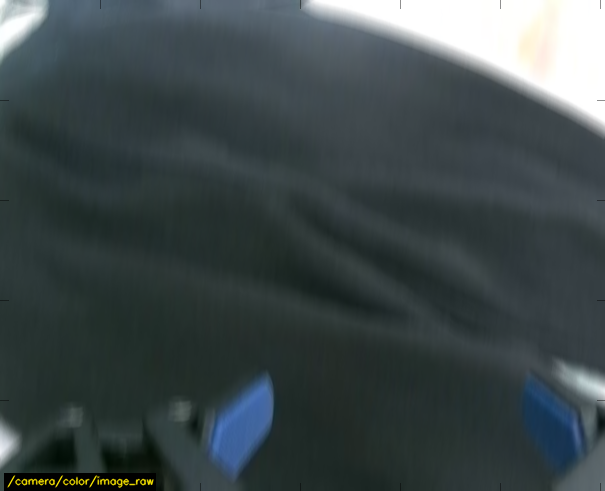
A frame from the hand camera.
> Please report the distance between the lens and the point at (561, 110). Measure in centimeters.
35.8 centimetres
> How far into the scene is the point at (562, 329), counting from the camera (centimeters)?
28.7 centimetres
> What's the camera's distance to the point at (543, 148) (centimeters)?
34.3 centimetres
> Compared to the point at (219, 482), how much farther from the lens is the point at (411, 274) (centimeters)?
22.1 centimetres
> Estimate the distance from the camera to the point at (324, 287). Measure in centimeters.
28.7 centimetres
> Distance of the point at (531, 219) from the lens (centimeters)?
31.5 centimetres
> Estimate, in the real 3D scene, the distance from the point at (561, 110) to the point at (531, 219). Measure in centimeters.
11.8 centimetres
